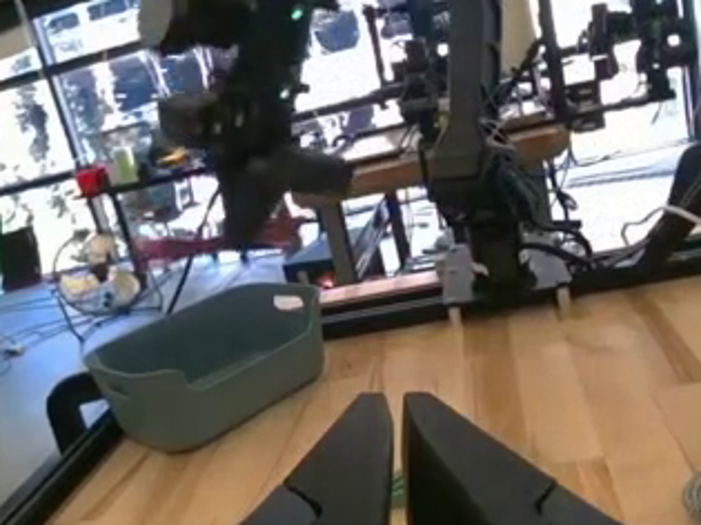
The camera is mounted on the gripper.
[INFO] range to the surface at (285, 319): 74 cm.
[INFO] distance to the surface at (659, 56) minus distance to the surface at (368, 466): 174 cm.
[INFO] the surface at (250, 486) depth (from camera): 52 cm.
[INFO] true distance the surface at (390, 350) to the surface at (521, 383): 17 cm.
[INFO] the surface at (521, 383) distance from lens: 57 cm.
[INFO] nearer item, the surface at (390, 350) vs the surface at (662, 67): The surface at (390, 350).
